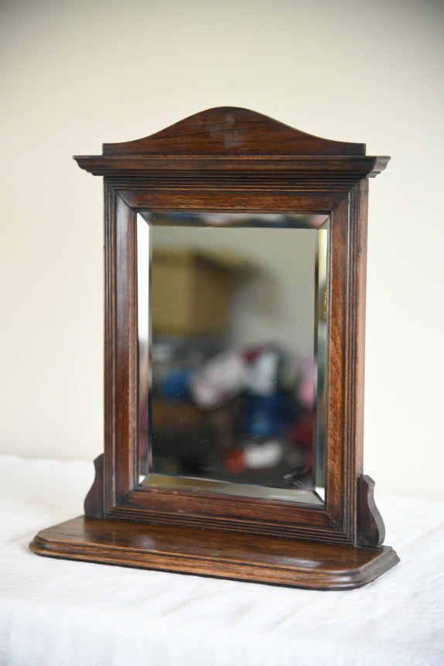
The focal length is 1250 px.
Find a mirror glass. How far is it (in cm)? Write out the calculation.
Location: (232, 353)
Opposite edges: (227, 213), (239, 494)
Size in pixels = sqrt((239 - 227)^2 + (494 - 213)^2) = 281 px
Actual size: about 27.6 cm
Depth = focal length * actual size / size in pixels = 1250 * 27.6 / 281 = 122.8 cm
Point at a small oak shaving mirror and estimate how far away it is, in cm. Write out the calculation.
Location: (235, 359)
Opposite edges: (231, 575), (235, 111)
Size in pixels = sqrt((235 - 231)^2 + (575 - 111)^2) = 464 px
Actual size: about 45.2 cm
Depth = focal length * actual size / size in pixels = 1250 * 45.2 / 464 = 121.8 cm
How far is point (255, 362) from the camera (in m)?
1.216
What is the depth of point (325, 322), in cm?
119.1
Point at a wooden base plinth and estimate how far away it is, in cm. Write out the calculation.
Location: (215, 554)
Opposite edges: (35, 538), (391, 566)
Size in pixels = sqrt((391 - 35)^2 + (566 - 538)^2) = 357 px
Actual size: about 33.1 cm
Depth = focal length * actual size / size in pixels = 1250 * 33.1 / 357 = 115.9 cm
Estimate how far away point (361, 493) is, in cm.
117.3
